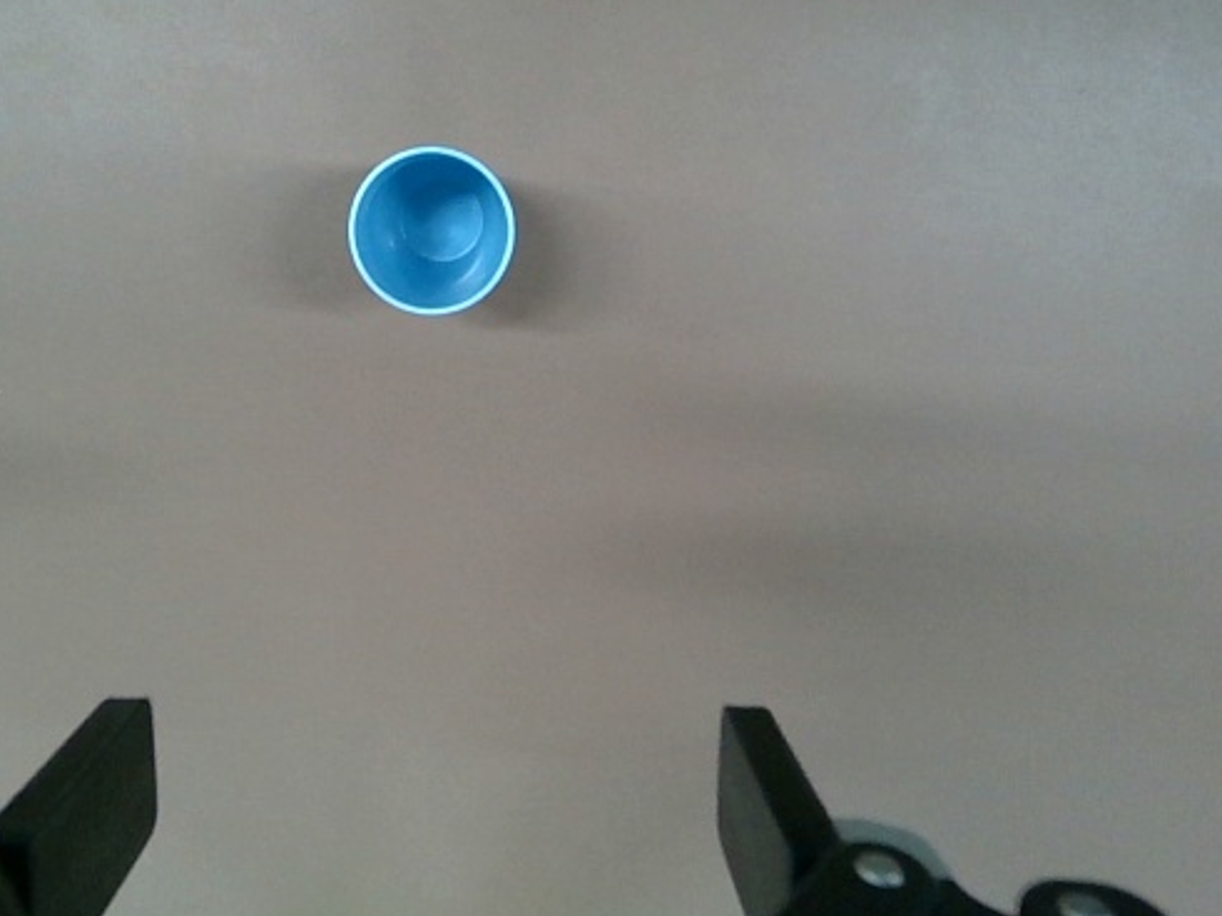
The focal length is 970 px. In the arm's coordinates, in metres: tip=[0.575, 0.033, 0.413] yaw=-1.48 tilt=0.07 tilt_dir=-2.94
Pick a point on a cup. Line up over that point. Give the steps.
Cup: pixel (434, 215)
Going straight down, the gripper lands at: (478, 348)
Gap right in the picture ≈ -0.024 m
Gap up in the picture ≈ 0.078 m
Picture right, in the arm's axes = (cos(yaw), sin(yaw)) = (cos(-1.48), sin(-1.48)) = (0.091, -0.996)
Picture up, in the arm's axes = (-sin(yaw), cos(yaw)) = (0.996, 0.091)
Move = gap right · picture right + gap up · picture up = -0.024 · (0.091, -0.996) + 0.078 · (0.996, 0.091) = (0.076, 0.031) m
New position = tip + move = (0.575, 0.033) + (0.076, 0.031) = (0.651, 0.064) m
Length of the move = √(0.076² + 0.031²) = 0.082 m
Lined up already (within 0.02 m)? 0.082 ≥ 0.02, so no
